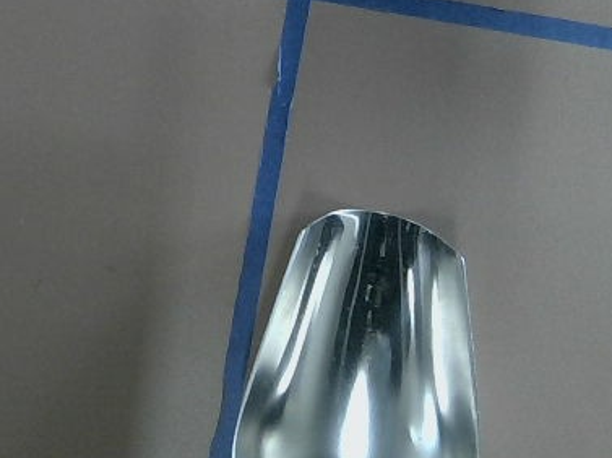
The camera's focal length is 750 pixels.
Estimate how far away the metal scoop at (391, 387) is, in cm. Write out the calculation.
Real size ≈ 9.5 cm
Edges: (249, 387), (473, 387)
Size in the image = 473 − 249 = 224 px
Depth = focal length × real size ÷ size in the image = 750 × 9.5 ÷ 224 = 31.8 cm
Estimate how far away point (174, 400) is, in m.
0.34
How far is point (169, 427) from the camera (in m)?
0.34
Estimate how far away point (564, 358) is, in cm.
33.9
